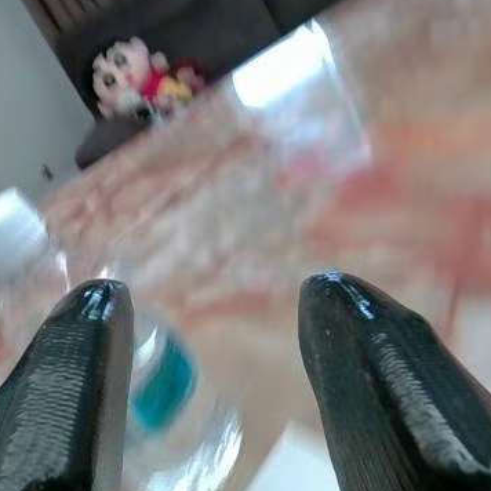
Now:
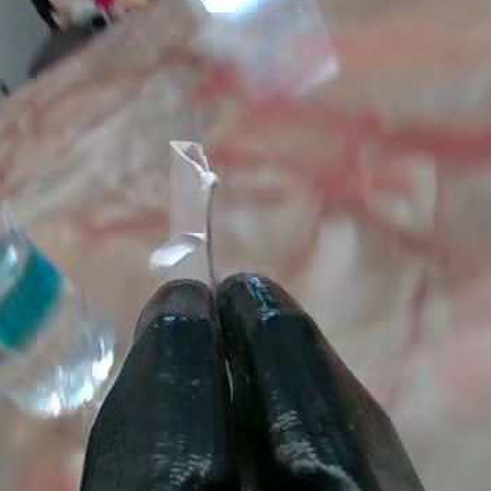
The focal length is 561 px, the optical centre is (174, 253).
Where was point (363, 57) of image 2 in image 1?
[461, 141]
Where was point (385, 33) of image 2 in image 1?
[480, 118]
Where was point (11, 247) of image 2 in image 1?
[156, 326]
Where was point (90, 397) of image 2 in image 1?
[218, 484]
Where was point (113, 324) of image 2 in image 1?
[237, 406]
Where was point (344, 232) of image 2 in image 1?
[485, 312]
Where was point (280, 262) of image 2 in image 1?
hidden
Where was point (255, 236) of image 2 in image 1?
hidden
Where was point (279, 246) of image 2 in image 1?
hidden
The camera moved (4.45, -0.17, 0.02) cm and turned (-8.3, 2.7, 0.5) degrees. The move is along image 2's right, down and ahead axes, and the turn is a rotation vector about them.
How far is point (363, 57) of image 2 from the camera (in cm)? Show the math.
Same point in image 1: (461, 141)
Lens distortion: small
Without the rotation = (461, 141) rotated by (8.3, -2.7, -0.5) degrees = (438, 55)
Parallax in x = 438 - 363 = 75 px
Pixels from centre = 438 - 174 = 264 px
Depth = (focal length * move right - pixels from centre * move ahead) / parallax = (561 * 4.45 - 264 * 0.02) / 75 = (2496.45 - 5.28) / 75 = 2491.17 / 75 = 33.2 cm
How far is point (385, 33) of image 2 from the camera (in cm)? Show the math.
Same point in image 1: (480, 118)
Lens distortion: small
Without the rotation = (480, 118) rotated by (8.3, -2.7, -0.5) degrees = (458, 30)
Parallax in x = 458 - 385 = 73 px
Pixels from centre = 458 - 174 = 284 px
Depth = (focal length * move right - pixels from centre * move ahead) / parallax = (561 * 4.45 - 284 * 0.02) / 73 = (2496.45 - 5.68) / 73 = 2490.77 / 73 = 34.1 cm
